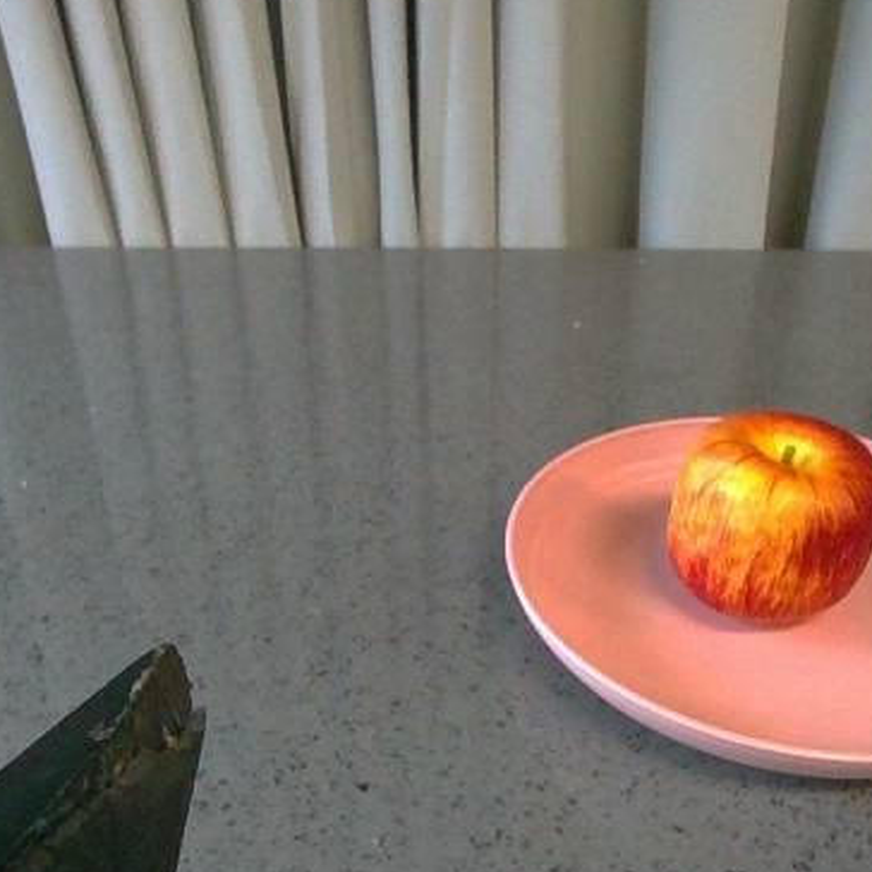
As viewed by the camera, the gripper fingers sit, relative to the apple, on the left.
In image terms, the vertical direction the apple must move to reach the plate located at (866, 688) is down.
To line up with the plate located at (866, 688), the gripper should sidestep right.
